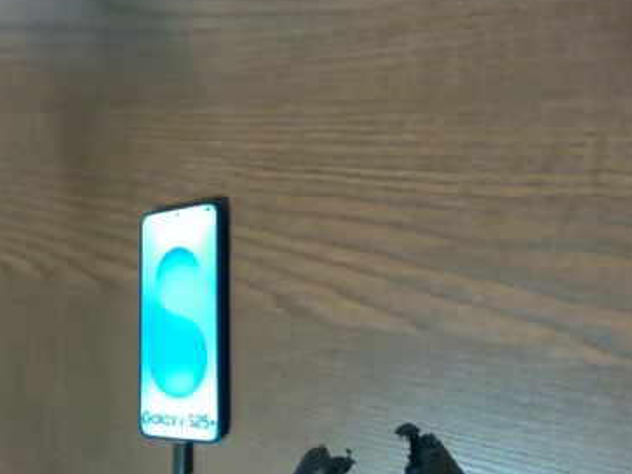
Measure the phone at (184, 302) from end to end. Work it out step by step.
Physical span ≈ 15.9 cm
Edge pixels: (184, 204), (184, 440)
Apparent span = 440 - 204 = 236 px
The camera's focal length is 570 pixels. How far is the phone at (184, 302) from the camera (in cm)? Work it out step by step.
Depth = focal length * physical span / apparent span = 570 * 15.9 / 236 = 38.4 cm
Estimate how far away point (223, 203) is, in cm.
38.4
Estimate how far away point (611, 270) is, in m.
0.267
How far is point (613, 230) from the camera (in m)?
0.268
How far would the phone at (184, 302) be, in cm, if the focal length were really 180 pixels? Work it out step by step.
Depth = focal length * physical span / apparent span = 180 * 15.9 / 236 = 12.1 cm
